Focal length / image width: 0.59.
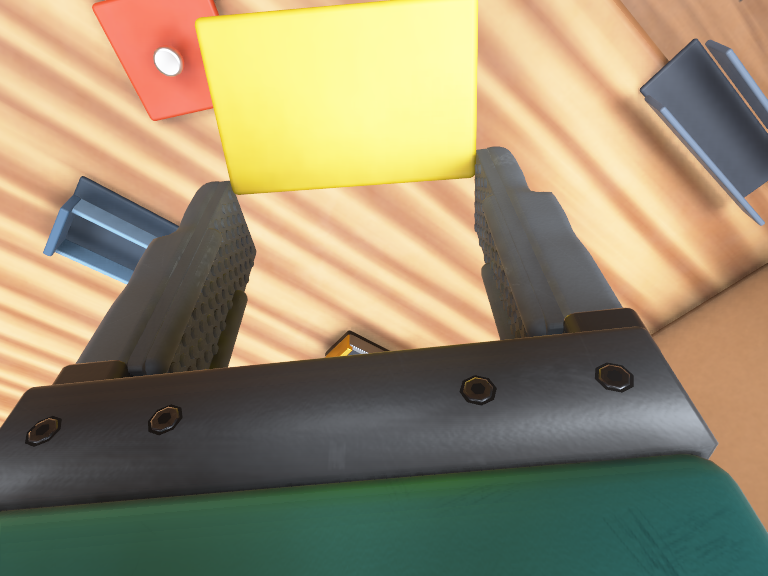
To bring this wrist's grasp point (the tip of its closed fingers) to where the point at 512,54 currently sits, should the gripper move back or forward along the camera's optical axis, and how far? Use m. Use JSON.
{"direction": "forward", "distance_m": 0.230}

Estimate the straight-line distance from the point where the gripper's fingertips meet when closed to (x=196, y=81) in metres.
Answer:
0.305

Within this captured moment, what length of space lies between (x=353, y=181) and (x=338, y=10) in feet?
0.146

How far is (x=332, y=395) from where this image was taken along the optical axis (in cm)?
6.4

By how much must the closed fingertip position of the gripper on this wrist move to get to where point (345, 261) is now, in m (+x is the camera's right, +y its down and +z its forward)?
(-0.034, -0.002, 0.363)

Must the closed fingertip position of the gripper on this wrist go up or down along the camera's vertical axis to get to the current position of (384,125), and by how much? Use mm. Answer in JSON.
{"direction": "up", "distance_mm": 19}

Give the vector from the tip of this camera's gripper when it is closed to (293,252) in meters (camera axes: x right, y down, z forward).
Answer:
(-0.089, -0.011, 0.353)

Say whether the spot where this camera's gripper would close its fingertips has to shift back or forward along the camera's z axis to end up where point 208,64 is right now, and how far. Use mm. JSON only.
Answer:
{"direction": "back", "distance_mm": 24}

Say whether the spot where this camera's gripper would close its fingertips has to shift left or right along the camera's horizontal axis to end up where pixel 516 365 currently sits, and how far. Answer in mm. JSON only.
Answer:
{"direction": "right", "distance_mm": 27}

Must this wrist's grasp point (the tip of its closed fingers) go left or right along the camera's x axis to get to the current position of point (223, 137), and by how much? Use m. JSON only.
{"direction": "left", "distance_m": 0.038}

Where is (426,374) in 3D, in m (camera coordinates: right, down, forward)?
(0.006, 0.012, 0.065)

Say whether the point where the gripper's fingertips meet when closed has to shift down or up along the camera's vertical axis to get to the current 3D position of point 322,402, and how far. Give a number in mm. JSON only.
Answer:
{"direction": "down", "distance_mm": 43}

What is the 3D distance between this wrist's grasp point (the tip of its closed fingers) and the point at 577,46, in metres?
0.328

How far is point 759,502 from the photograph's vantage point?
1.422 feet

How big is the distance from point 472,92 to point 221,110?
7.1cm

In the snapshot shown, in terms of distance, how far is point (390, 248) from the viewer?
1.653ft

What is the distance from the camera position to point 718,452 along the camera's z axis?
47.8 cm

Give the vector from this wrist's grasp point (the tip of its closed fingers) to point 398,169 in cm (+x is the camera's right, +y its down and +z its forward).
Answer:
(1.3, -0.8, -1.2)

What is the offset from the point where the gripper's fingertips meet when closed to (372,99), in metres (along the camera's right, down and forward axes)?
(0.005, -0.025, -0.021)

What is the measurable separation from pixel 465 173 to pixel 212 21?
80 mm
